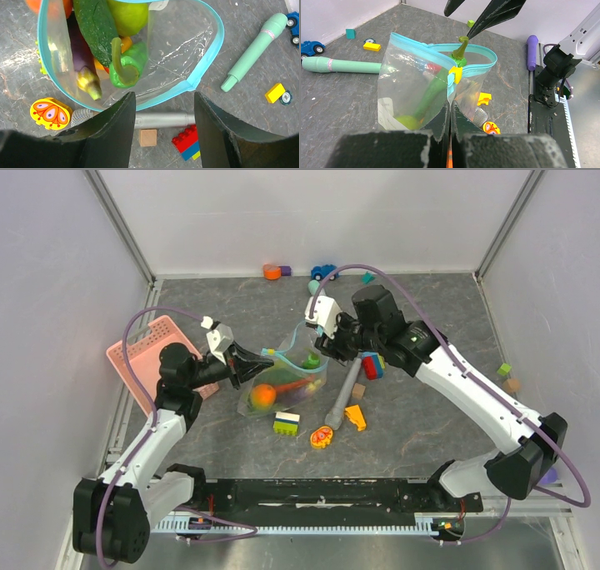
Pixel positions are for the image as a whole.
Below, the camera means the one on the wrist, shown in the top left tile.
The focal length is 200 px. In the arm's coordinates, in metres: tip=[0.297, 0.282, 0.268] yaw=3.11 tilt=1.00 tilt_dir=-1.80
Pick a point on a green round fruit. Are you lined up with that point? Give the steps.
Green round fruit: at (130, 14)
Where the gripper would land if lowered vertically: (128, 91)
Offset right in the image ≈ -0.013 m
Offset up in the image ≈ 0.109 m
Image right, in the arm's axes = (cos(yaw), sin(yaw)) = (cos(3.11), sin(3.11)) = (-1.000, 0.032)
Image up, in the arm's axes = (-sin(yaw), cos(yaw)) = (-0.032, -1.000)
Move = offset right × image right + offset up × image up = -0.013 × (-1.000, 0.032) + 0.109 × (-0.032, -1.000) = (0.010, -0.109) m
New position = tip + move = (0.297, 0.282) + (0.010, -0.109) = (0.307, 0.173) m
Length of the move = √(0.010² + (-0.109)²) = 0.109 m
Lined up (within 0.02 m)? 0.109 ≥ 0.02, so no
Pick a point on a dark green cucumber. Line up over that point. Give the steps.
Dark green cucumber: at (95, 12)
Where the gripper would land if lowered vertically: (128, 91)
Offset right in the image ≈ -0.056 m
Offset up in the image ≈ 0.084 m
Image right, in the arm's axes = (cos(yaw), sin(yaw)) = (cos(3.11), sin(3.11)) = (-1.000, 0.032)
Image up, in the arm's axes = (-sin(yaw), cos(yaw)) = (-0.032, -1.000)
Move = offset right × image right + offset up × image up = -0.056 × (-1.000, 0.032) + 0.084 × (-0.032, -1.000) = (0.053, -0.086) m
New position = tip + move = (0.297, 0.282) + (0.053, -0.086) = (0.350, 0.196) m
Length of the move = √(0.053² + (-0.086)²) = 0.101 m
Lined up before moving (within 0.02 m)? 0.101 ≥ 0.02, so no
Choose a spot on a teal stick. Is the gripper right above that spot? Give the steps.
Teal stick: at (253, 51)
Where the gripper would land if lowered vertically: (128, 91)
Offset right in the image ≈ 0.274 m
Offset up in the image ≈ 0.091 m
Image right, in the arm's axes = (cos(yaw), sin(yaw)) = (cos(3.11), sin(3.11)) = (-1.000, 0.032)
Image up, in the arm's axes = (-sin(yaw), cos(yaw)) = (-0.032, -1.000)
Move = offset right × image right + offset up × image up = 0.274 × (-1.000, 0.032) + 0.091 × (-0.032, -1.000) = (-0.277, -0.082) m
New position = tip + move = (0.297, 0.282) + (-0.277, -0.082) = (0.020, 0.200) m
Length of the move = √((-0.277)² + (-0.082)²) = 0.289 m
Lined up (within 0.02 m)? 0.289 ≥ 0.02, so no
